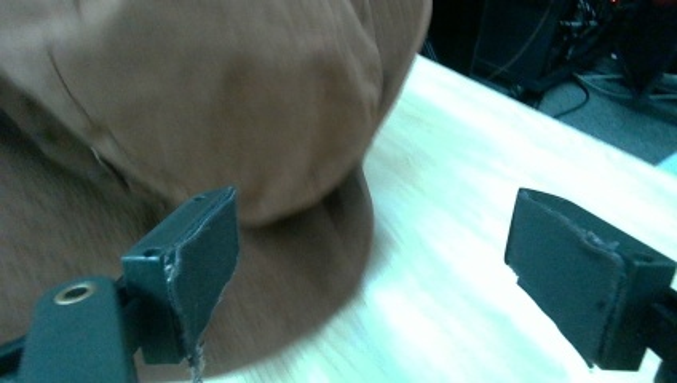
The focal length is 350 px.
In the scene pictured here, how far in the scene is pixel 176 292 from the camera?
0.065 meters

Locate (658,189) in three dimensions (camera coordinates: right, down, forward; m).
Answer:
(0.304, -0.002, 0.327)

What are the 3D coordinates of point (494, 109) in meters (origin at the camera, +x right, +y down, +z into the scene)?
(0.197, -0.103, 0.437)

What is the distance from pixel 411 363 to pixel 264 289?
0.394ft

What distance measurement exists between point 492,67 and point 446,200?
4.546 ft

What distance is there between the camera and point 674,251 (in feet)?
0.913

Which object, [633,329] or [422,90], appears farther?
[422,90]

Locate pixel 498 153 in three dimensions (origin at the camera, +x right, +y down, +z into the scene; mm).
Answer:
(175, -40, 375)

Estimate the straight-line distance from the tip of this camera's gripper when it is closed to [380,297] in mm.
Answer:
169

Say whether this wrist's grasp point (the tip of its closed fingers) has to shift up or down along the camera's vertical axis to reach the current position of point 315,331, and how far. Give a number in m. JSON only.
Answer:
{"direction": "down", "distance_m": 0.093}

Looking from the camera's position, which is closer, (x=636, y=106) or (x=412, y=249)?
(x=412, y=249)

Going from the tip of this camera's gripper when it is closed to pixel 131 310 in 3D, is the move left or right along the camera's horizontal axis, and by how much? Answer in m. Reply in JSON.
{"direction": "left", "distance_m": 0.046}

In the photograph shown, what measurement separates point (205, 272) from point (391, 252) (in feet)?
0.755

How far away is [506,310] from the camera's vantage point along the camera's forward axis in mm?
250

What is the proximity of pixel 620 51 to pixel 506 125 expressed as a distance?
5.324 feet

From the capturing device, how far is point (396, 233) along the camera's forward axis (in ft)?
1.001

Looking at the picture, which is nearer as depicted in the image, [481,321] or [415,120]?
[481,321]

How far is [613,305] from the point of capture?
0.212ft

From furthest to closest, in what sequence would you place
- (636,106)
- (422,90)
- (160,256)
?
(636,106) → (422,90) → (160,256)

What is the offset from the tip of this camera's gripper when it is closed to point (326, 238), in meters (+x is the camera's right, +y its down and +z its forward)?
(-0.019, 0.035, 0.193)

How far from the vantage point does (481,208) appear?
1.055 ft

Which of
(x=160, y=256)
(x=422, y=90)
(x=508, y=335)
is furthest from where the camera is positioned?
(x=422, y=90)

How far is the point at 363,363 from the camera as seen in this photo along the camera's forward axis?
9.02 inches

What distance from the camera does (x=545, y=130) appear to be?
40.0cm

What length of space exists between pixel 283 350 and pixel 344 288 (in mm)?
63

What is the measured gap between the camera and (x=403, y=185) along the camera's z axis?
1.143 ft
